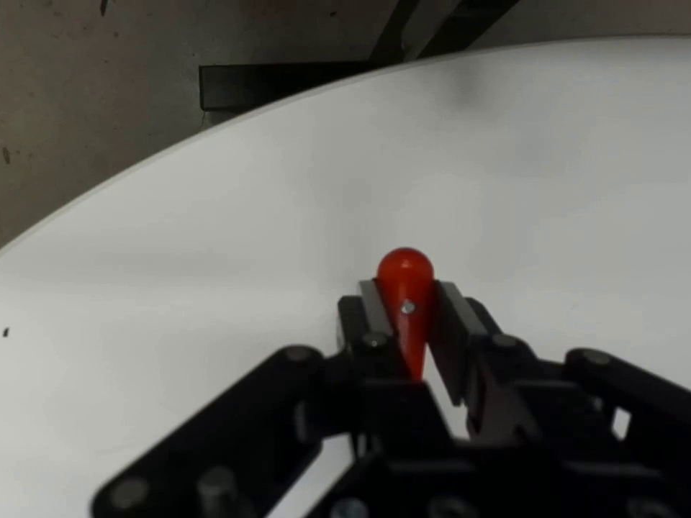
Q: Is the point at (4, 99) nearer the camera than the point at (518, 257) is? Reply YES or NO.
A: NO
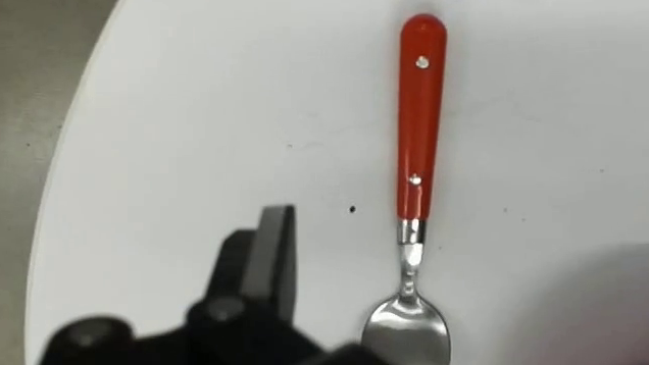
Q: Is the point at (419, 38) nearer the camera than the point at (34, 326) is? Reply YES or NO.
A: YES
